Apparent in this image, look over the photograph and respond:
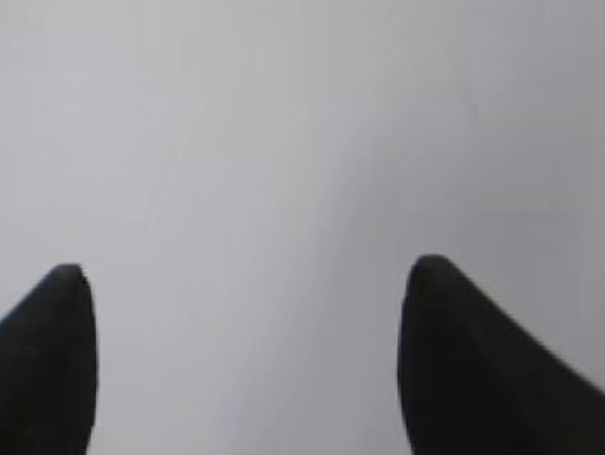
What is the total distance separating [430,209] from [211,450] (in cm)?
13.0

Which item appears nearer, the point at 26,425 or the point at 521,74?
the point at 26,425

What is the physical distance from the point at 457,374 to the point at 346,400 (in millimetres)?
246

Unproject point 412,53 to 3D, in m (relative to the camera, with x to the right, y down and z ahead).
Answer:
(0.043, -0.069, 0.326)

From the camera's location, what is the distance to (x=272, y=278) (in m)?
0.332

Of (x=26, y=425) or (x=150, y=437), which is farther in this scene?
(x=150, y=437)

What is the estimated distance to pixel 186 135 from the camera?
0.322m

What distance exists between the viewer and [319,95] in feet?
1.065

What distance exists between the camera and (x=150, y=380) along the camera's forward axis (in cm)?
33.3

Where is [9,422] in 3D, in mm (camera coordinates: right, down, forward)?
(-29, 19, 84)

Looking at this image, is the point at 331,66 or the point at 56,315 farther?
the point at 331,66

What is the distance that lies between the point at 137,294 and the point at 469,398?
24.8cm

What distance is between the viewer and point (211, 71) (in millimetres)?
320

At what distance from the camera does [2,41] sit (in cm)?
31.3

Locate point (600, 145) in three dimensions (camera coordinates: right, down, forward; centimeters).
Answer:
(11.8, -3.3, 33.6)

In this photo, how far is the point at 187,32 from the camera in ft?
1.043

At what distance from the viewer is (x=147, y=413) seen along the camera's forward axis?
334 mm

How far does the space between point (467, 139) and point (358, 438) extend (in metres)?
0.127

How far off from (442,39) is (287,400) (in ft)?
0.512

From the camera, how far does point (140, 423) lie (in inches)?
13.18

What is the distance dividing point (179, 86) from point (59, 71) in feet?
0.154
